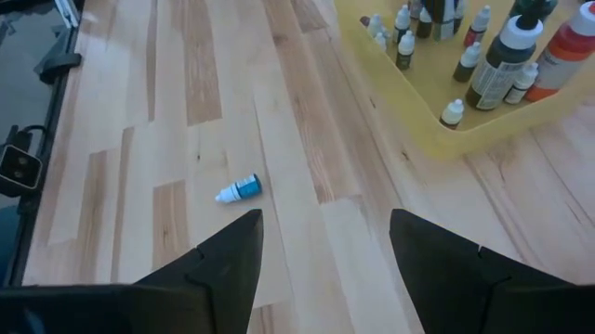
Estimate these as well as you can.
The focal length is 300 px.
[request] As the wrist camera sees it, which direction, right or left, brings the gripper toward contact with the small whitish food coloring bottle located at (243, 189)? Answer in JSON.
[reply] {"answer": "left"}
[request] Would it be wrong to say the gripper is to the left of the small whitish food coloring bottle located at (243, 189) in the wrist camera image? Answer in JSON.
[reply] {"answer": "yes"}
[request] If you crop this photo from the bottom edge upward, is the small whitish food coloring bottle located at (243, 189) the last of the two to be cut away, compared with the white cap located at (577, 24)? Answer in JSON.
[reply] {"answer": "no"}
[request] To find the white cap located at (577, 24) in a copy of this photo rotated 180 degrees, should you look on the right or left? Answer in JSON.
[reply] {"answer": "left"}
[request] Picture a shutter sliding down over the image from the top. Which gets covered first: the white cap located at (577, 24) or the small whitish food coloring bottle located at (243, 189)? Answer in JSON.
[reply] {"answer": "the white cap"}
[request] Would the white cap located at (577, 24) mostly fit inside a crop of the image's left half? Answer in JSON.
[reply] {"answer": "no"}
